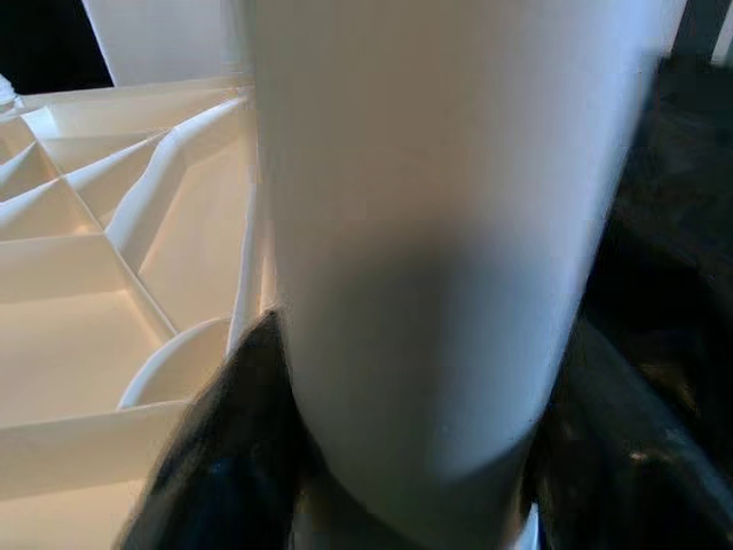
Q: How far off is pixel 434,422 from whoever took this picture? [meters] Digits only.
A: 0.055
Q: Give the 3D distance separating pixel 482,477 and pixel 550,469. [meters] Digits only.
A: 0.009
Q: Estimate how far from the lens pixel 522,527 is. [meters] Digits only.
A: 0.071
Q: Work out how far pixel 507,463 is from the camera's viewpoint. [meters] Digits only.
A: 0.062
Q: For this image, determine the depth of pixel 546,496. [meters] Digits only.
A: 0.062
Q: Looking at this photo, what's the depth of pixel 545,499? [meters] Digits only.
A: 0.062
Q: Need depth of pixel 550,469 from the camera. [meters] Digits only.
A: 0.061
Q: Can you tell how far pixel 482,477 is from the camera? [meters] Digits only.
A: 0.060
